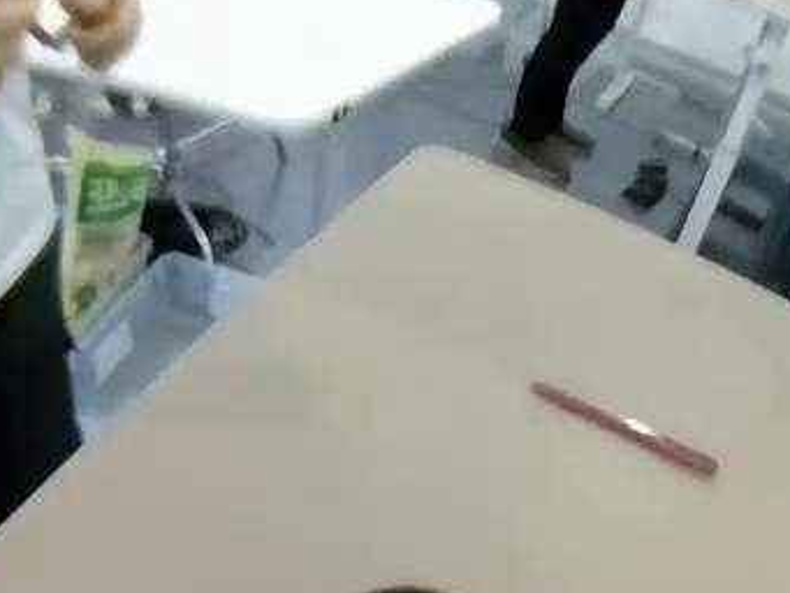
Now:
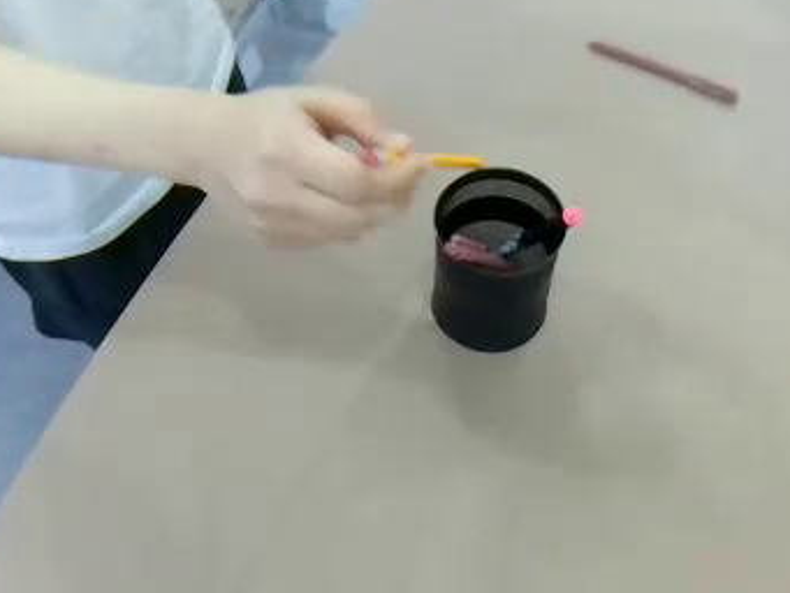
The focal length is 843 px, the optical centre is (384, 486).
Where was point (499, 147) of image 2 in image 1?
[406, 521]
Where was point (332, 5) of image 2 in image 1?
[218, 290]
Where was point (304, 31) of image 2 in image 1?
[185, 314]
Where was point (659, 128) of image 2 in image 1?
[620, 506]
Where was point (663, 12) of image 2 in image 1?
[625, 345]
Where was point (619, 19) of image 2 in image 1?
[572, 350]
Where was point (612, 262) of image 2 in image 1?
out of view
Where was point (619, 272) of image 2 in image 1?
out of view
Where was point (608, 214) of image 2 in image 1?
out of view
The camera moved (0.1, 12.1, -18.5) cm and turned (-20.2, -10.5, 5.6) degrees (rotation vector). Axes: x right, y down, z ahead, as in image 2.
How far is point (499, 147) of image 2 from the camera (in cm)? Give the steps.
Match in image 1: (406, 521)
Lens distortion: too large to triangulate
Depth ≈ 64.0 cm
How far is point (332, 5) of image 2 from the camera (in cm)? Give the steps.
Match in image 1: (218, 290)
Lens distortion: too large to triangulate
Depth ≈ 177.3 cm
